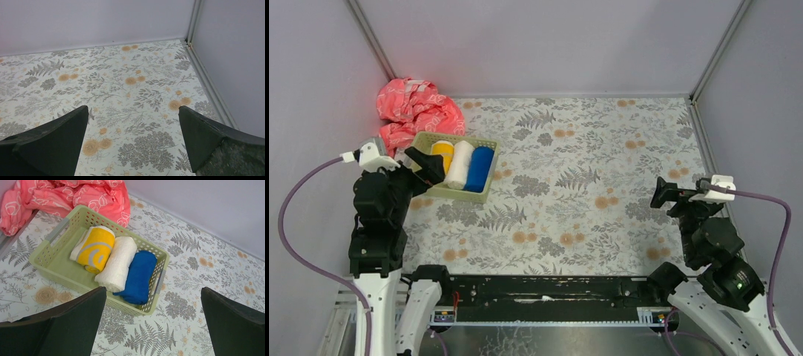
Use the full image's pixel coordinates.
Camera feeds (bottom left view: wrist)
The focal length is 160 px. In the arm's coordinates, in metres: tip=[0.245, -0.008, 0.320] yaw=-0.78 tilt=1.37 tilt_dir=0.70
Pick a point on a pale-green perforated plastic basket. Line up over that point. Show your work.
Pale-green perforated plastic basket: at (65, 278)
Spot straight below the gripper: (101, 327)
Gap right in the image ≈ -0.100 m
Gap up in the image ≈ 0.085 m
Image right, in the arm's axes = (cos(yaw), sin(yaw)) = (cos(-0.78), sin(-0.78)) = (0.711, -0.703)
Image up, in the arm's axes = (-sin(yaw), cos(yaw)) = (0.703, 0.711)
Move = gap right · image right + gap up · image up = -0.100 · (0.711, -0.703) + 0.085 · (0.703, 0.711) = (-0.011, 0.131) m
New position = tip + move = (0.245, -0.008) + (-0.011, 0.131) = (0.234, 0.123) m
Length of the move = √((-0.011)² + 0.131²) = 0.131 m
Lined up before the move (within 0.02 m)? 0.131 ≥ 0.02, so no
